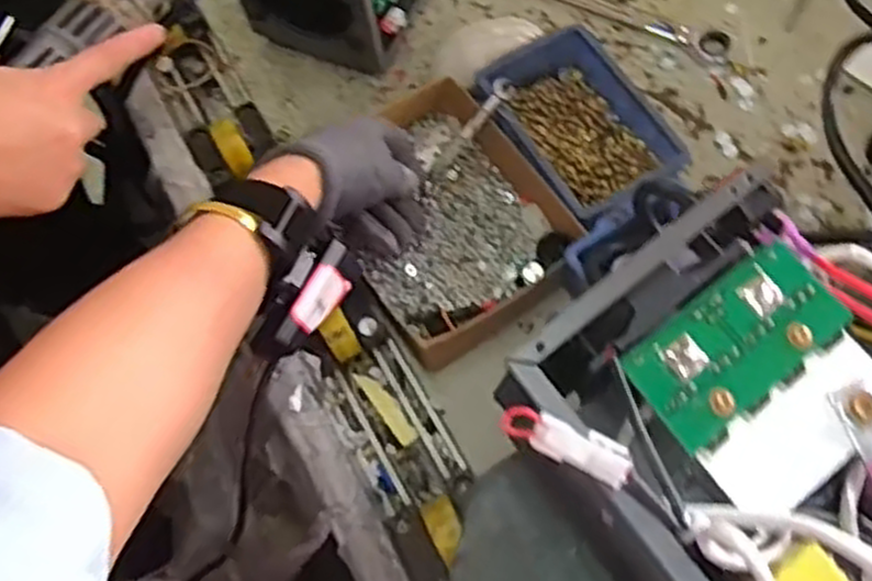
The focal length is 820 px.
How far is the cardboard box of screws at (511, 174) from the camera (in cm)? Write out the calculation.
Edge pixels: (443, 78), (443, 370)
Real size ≈ 20.1 cm
Size in the image = 370 − 78 = 292 px
Depth = focal length × real size / size in the image = 820 × 20.1 / 292 = 56.4 cm
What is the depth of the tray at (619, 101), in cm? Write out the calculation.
Edge pixels: (516, 49), (632, 185)
Real size ≈ 13.2 cm
Size in the image = √((632 − 516)² + (185 − 49)²) = 179 px
Depth = focal length × real size / size in the image = 820 × 13.2 / 179 = 60.5 cm
